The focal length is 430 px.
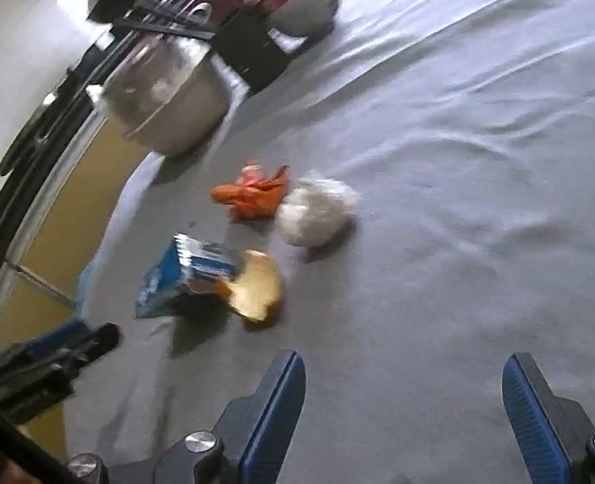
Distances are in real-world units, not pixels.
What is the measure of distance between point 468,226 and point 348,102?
20.4 centimetres

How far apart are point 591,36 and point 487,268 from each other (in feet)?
0.667

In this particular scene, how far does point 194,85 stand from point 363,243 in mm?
375

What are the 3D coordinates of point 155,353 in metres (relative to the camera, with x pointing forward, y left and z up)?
(0.362, 0.132, -0.098)

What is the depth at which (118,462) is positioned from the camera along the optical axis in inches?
12.75

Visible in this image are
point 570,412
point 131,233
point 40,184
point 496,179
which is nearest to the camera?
point 570,412

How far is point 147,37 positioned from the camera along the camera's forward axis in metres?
0.513

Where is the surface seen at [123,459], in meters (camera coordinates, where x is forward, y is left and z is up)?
(0.320, 0.164, -0.184)

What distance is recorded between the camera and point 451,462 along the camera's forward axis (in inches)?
6.23

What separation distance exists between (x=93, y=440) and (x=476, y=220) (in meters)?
0.411

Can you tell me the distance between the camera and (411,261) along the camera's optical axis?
232 millimetres

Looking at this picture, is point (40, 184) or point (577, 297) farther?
point (40, 184)

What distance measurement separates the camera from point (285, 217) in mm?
281

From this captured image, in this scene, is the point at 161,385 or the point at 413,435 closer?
the point at 413,435

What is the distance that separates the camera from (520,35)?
277mm

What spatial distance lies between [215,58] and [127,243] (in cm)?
27.7

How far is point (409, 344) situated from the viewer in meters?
0.205

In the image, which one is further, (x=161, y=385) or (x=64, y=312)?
(x=64, y=312)

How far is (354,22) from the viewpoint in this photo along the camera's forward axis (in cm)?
48.9

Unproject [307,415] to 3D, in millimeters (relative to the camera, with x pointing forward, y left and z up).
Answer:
(223, -2, -95)

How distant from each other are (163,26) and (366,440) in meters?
0.530

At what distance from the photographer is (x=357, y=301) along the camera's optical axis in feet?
0.795

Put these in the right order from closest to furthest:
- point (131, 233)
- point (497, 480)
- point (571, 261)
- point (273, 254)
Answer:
point (497, 480) < point (571, 261) < point (273, 254) < point (131, 233)
